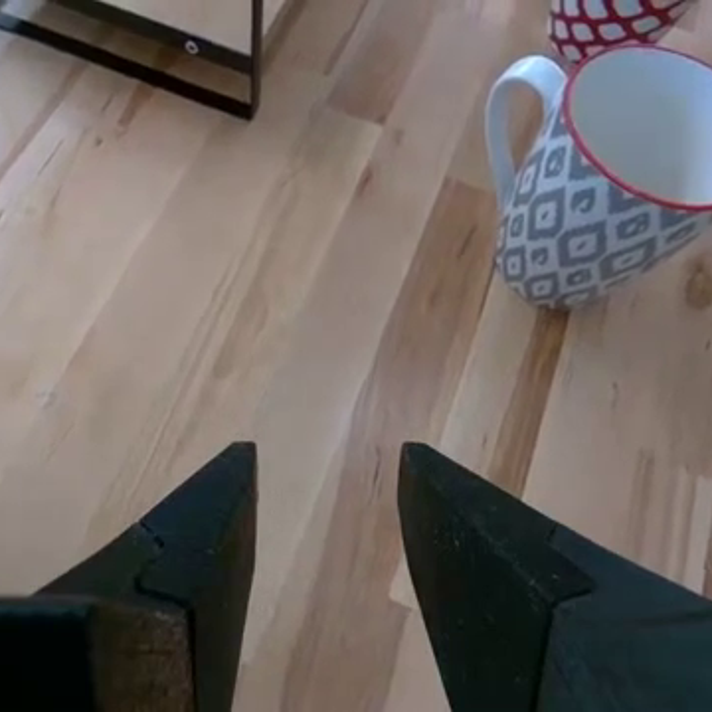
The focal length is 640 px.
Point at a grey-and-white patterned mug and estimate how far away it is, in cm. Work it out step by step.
Location: (651, 151)
Edge pixels: (620, 48), (639, 273)
Apparent size = √((639 − 620)² + (273 − 48)²) = 226 px
Real size ≈ 9.6 cm
Depth = focal length × real size / apparent size = 640 × 9.6 / 226 = 27.2 cm
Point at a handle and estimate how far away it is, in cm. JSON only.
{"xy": [536, 72], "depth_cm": 27.4}
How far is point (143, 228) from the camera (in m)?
0.341
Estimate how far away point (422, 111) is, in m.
0.386
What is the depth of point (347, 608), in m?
0.274
